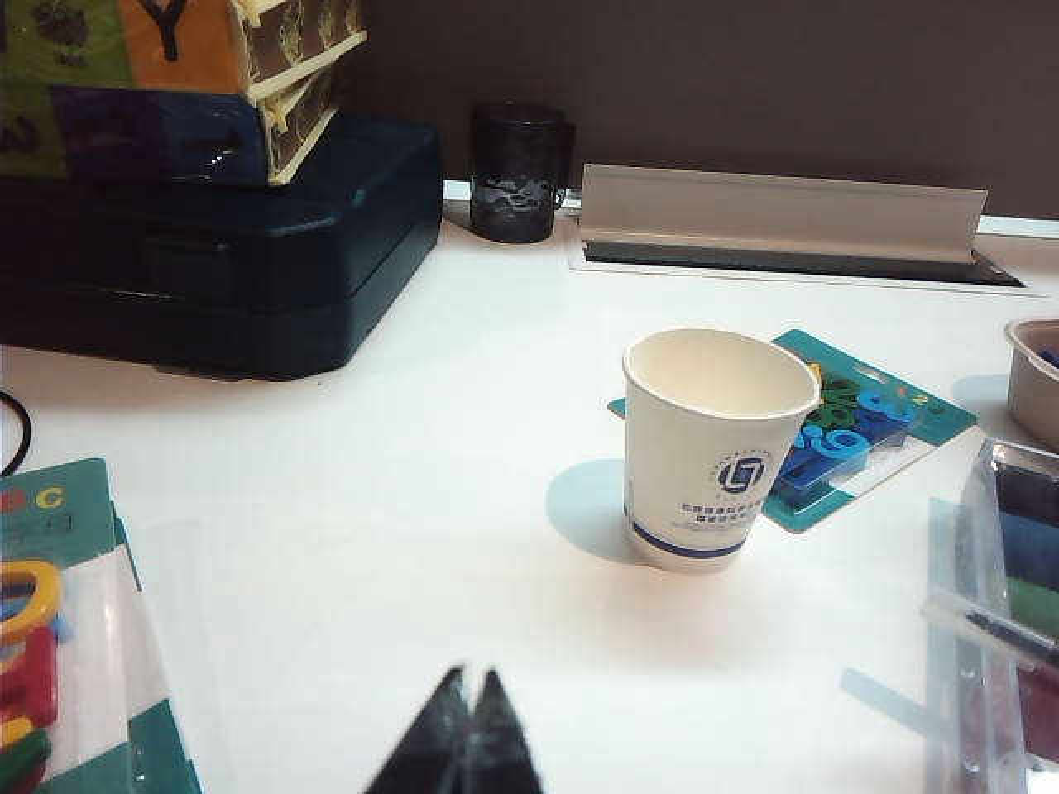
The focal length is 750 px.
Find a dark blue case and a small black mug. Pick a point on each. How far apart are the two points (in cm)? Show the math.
Dark blue case: at (215, 250), depth ≈ 37.9 cm
Small black mug: at (518, 171), depth ≈ 61.0 cm
Gap across the image ≈ 18.2 cm
Depth gap = 61.0 - 37.9 = 23.1 cm
Distance = sqrt(gap across the image^2 + depth gap^2) = sqrt(18.2^2 + 23.1^2) = 29.4 cm
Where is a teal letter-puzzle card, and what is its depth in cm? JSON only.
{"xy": [861, 432], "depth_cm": 40.1}
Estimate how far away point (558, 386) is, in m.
0.44
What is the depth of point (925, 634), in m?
0.30
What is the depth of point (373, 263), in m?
0.45
